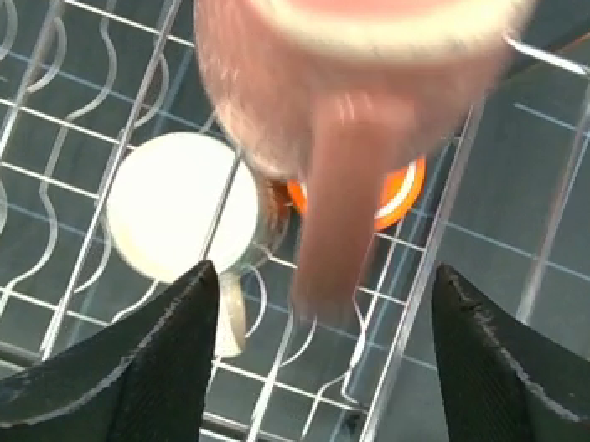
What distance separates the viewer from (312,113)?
10.6 centimetres

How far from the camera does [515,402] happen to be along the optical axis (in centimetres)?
7.9

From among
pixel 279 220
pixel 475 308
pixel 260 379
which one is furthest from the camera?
pixel 260 379

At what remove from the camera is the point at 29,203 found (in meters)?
0.52

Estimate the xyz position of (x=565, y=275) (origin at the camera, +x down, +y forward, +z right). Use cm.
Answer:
(4.4, 51.3, 21.6)

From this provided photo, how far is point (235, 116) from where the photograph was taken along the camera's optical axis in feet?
0.46

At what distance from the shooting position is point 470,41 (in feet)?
0.29

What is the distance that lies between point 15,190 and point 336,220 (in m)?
0.45

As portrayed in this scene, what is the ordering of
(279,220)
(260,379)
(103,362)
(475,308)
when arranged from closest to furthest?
(103,362), (475,308), (279,220), (260,379)

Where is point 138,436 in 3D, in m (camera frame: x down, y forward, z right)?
(0.027, 0.086, -0.020)

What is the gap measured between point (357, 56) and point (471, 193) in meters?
0.44

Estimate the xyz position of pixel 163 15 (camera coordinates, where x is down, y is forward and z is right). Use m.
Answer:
(-0.159, 0.509, -0.102)

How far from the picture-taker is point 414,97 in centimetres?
9.9

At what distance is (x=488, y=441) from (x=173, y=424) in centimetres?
4.7

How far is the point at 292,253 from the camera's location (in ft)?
1.67

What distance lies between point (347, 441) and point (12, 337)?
0.27m

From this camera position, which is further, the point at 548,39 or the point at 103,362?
the point at 548,39

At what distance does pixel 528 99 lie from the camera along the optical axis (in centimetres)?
51.3

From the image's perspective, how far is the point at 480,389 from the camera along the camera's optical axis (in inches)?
3.80

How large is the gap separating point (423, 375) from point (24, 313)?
311 millimetres

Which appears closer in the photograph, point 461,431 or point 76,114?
point 461,431

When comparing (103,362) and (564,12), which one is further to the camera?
(564,12)

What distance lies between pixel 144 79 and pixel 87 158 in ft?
0.29
